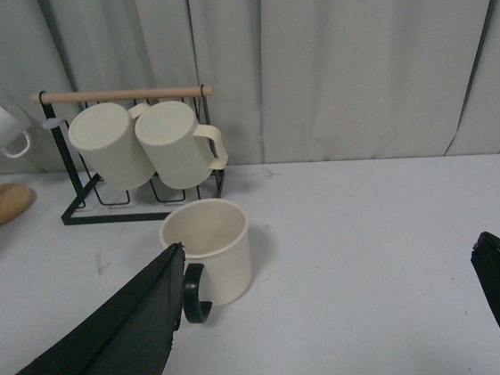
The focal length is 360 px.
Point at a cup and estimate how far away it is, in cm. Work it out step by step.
Location: (210, 225)
Edges: (186, 204), (245, 288)
Size in the image = √((245 − 186)² + (288 − 204)²) = 103 px
Actual size ≈ 11.7 cm
Distance = focal length × actual size / size in the image = 360 × 11.7 / 103 = 40.9 cm
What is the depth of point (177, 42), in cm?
50.4
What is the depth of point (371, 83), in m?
0.57
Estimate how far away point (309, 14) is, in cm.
49.9
